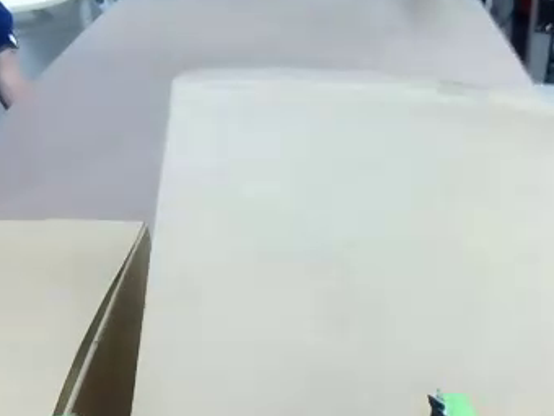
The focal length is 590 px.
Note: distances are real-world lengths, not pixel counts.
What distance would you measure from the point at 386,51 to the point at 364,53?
0.094ft

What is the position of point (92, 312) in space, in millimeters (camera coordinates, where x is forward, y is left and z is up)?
(246, 81, -45)

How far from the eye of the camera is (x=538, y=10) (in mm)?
1797

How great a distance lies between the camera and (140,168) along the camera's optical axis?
506 millimetres

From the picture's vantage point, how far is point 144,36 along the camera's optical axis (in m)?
0.771

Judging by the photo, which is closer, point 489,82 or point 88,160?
point 88,160

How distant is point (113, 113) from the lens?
0.593 meters

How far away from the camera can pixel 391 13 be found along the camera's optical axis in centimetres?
81.1

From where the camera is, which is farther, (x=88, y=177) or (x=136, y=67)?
(x=136, y=67)

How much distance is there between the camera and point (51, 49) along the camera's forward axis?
1308 mm

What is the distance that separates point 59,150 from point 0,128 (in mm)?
111

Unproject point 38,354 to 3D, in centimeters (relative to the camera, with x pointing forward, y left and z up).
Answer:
(22.6, 9.9, -6.0)

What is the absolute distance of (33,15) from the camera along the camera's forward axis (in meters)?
1.245

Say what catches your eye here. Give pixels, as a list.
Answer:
- lid (408, 330)

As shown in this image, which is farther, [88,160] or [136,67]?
[136,67]

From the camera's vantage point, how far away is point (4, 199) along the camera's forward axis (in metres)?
0.478

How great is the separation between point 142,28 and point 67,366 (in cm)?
66.8

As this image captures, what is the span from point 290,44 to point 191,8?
22.5 centimetres
